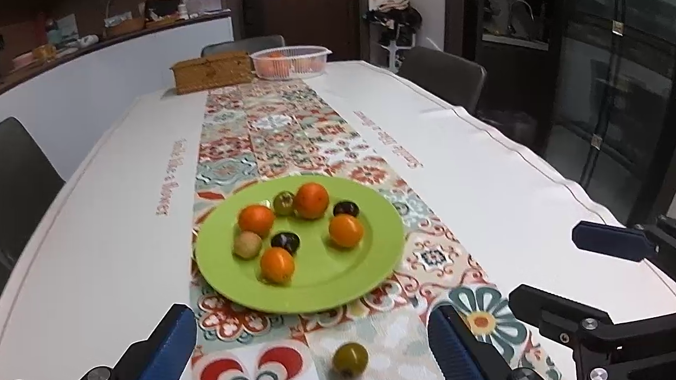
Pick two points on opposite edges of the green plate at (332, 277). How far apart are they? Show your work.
True size ≈ 21.3 cm
Edge pixels: (195, 244), (403, 244)
Size in the image = 403 - 195 = 208 px
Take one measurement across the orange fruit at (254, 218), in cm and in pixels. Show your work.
True size ≈ 3.8 cm
Edge pixels: (238, 213), (272, 225)
Size in the image = √((272 - 238)² + (225 - 213)²) = 36 px
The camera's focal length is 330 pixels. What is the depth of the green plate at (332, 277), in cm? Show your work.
Depth = focal length · true size / size in the image = 330 · 21.3 / 208 = 33.8 cm
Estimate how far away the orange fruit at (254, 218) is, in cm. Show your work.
Depth = focal length · true size / size in the image = 330 · 3.8 / 36 = 34.8 cm
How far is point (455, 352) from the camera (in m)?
0.09
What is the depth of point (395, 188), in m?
0.44
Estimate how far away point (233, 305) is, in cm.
29.5
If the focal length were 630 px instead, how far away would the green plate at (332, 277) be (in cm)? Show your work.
Depth = focal length · true size / size in the image = 630 · 21.3 / 208 = 64.5 cm
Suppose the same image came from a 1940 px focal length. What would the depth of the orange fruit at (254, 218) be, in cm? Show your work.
Depth = focal length · true size / size in the image = 1940 · 3.8 / 36 = 204.8 cm
